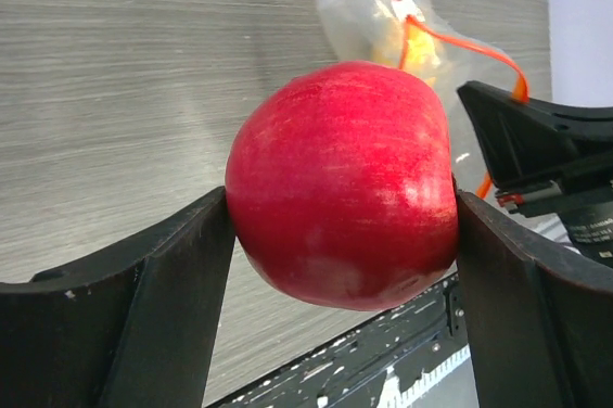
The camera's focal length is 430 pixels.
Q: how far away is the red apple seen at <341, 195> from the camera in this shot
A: Around 4.2in.
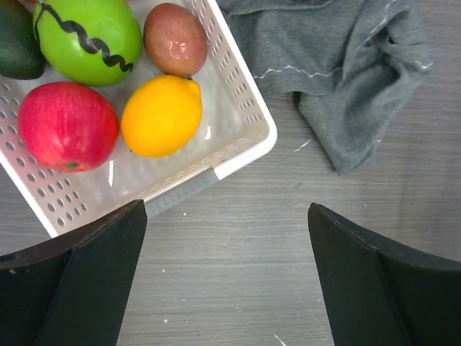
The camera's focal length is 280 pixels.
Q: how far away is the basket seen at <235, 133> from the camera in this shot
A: Around 12.5in.
